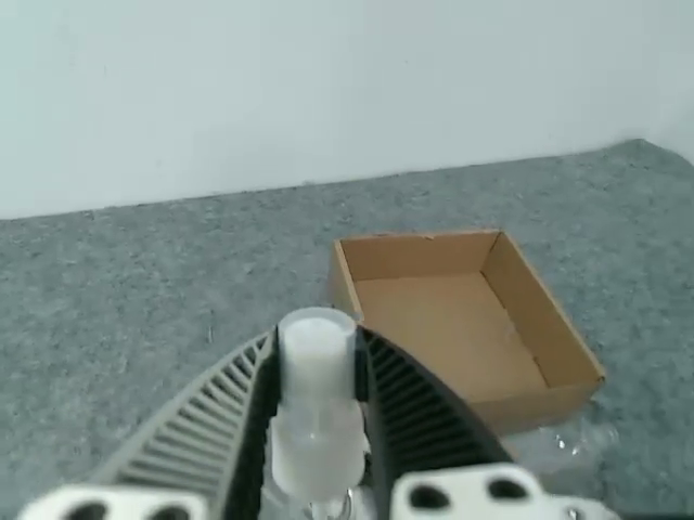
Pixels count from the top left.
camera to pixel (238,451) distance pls 8.5 centimetres
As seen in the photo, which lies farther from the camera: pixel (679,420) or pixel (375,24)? pixel (375,24)
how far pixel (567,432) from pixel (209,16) 42.0 centimetres
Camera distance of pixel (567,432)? 32.1 centimetres
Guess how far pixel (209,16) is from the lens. 41.2 centimetres
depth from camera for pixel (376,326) 40.9 centimetres
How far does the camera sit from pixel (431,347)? 40.8 centimetres
